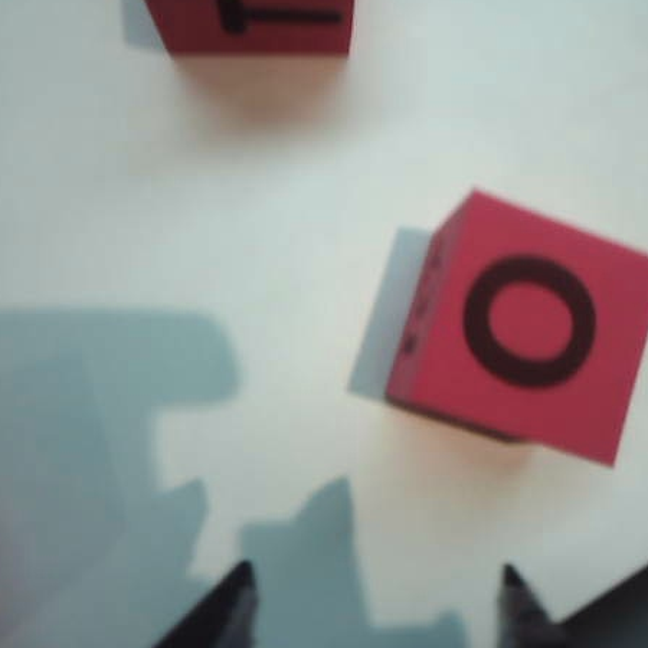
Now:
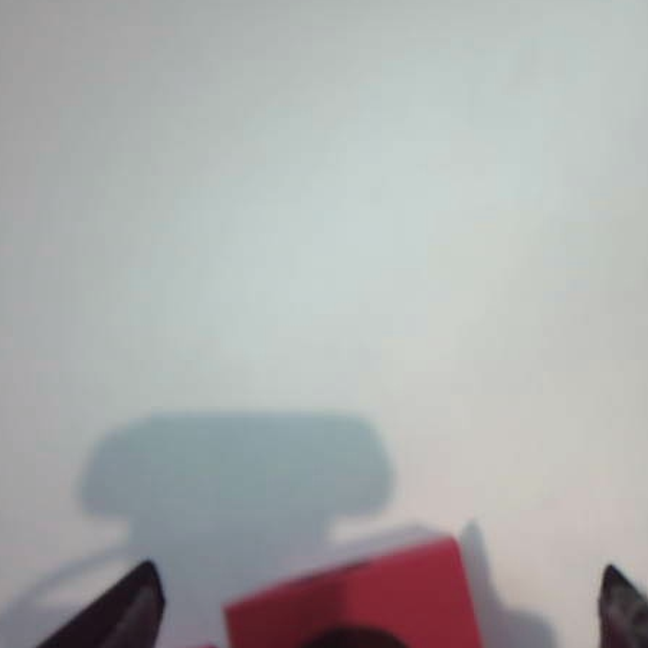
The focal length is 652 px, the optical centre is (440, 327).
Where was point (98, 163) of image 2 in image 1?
out of view
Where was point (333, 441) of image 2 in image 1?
out of view
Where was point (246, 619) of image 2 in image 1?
out of view
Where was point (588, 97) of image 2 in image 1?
out of view
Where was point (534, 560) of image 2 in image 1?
out of view
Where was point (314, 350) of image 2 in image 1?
out of view
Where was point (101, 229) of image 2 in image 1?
out of view
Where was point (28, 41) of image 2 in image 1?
out of view
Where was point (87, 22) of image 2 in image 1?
out of view
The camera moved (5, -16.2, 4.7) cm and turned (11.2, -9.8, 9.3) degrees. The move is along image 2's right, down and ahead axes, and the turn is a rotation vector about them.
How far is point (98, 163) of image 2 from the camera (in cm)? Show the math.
In image 1: out of view, so can't triangulate
Depth ≈ 20.6 cm
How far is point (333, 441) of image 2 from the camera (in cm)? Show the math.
In image 1: out of view, so can't triangulate
Depth ≈ 18.6 cm
